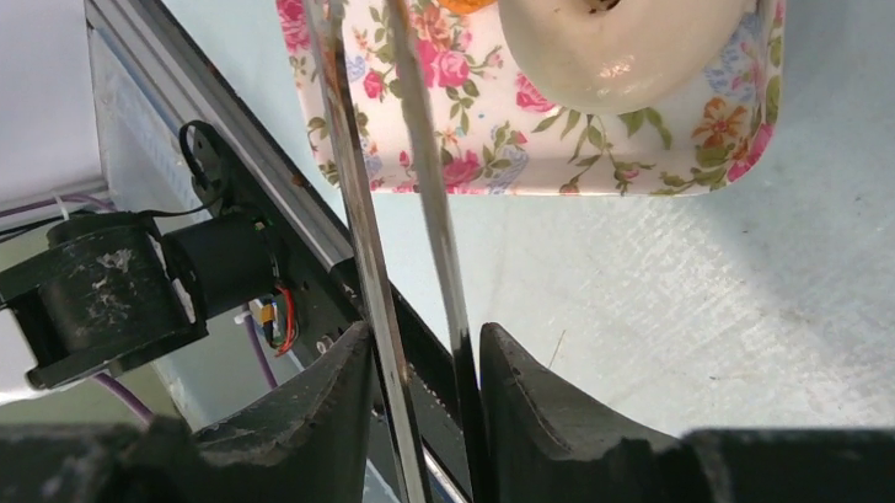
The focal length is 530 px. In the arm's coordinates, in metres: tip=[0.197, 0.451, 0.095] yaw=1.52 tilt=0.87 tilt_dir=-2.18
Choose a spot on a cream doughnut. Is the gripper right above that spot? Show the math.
Cream doughnut: pixel (622, 36)
Going straight down, the gripper lands at: (587, 241)
Error right in the picture ≈ 0.021 m
Error up in the picture ≈ 0.075 m
Picture right, in the arm's axes = (cos(yaw), sin(yaw)) = (cos(1.52), sin(1.52)) = (0.051, 0.999)
Picture up, in the arm's axes = (-sin(yaw), cos(yaw)) = (-0.999, 0.051)
Move = error right × picture right + error up × picture up = 0.021 × (0.051, 0.999) + 0.075 × (-0.999, 0.051) = (-0.074, 0.025) m
Target = tip + move = (0.197, 0.451) + (-0.074, 0.025) = (0.123, 0.476) m
Length of the move = √((-0.074)² + 0.025²) = 0.078 m
Lined up (within 0.02 m)? 0.078 ≥ 0.02, so no
